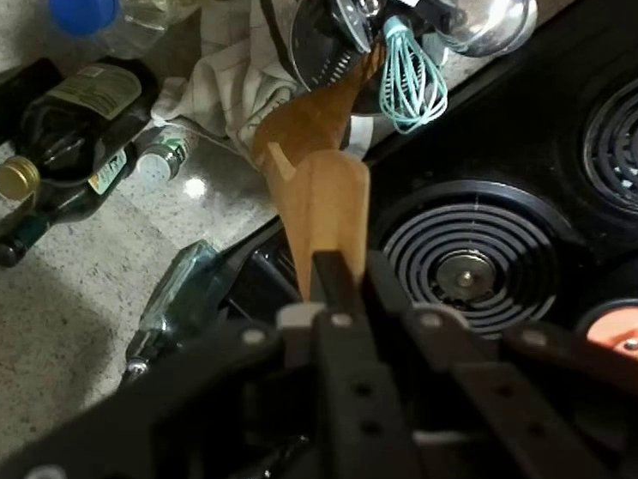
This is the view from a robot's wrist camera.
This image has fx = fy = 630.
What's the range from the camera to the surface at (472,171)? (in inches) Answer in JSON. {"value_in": 26.3}
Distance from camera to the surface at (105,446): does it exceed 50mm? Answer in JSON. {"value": true}
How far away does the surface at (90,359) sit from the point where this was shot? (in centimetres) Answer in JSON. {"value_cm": 64.6}
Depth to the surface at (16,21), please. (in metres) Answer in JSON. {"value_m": 0.705}
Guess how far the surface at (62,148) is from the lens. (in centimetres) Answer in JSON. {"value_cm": 56.5}
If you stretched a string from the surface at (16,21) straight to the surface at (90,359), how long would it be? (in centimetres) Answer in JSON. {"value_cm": 41.0}
